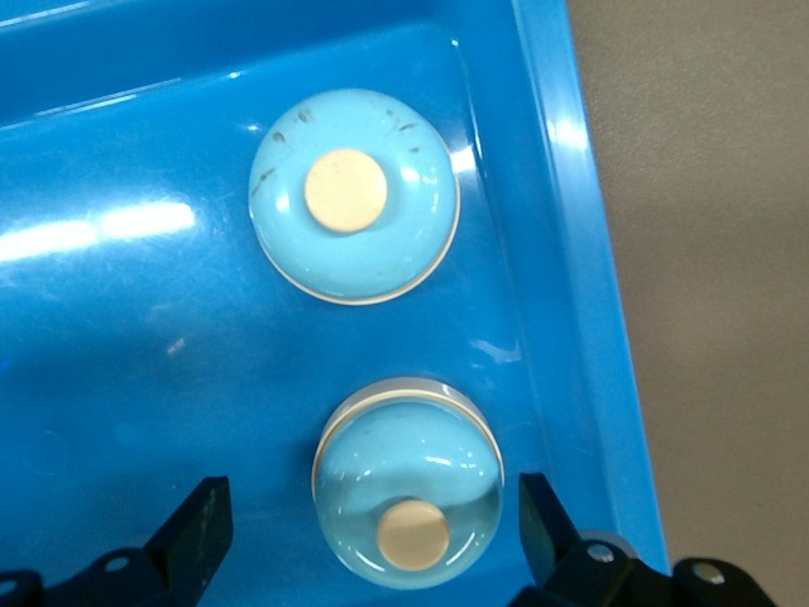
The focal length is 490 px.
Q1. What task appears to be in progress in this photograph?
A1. Picking up or placing an object

Q2. left or right of the jaws: the cream button seen at [413, 536]
A2. Right

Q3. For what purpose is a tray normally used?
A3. Holding or carrying items

Q4. Please give the horizontal and the vertical move that line up the jaws with the matching blue bell seen at [354, 195].
A4. Left 0.3 centimetres, up 9.1 centimetres

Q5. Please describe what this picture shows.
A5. Two round, light blue objects with cream circular centres rest in a glossy blue tray on a brownish surface, with two black gripper fingers visible at the bottom.

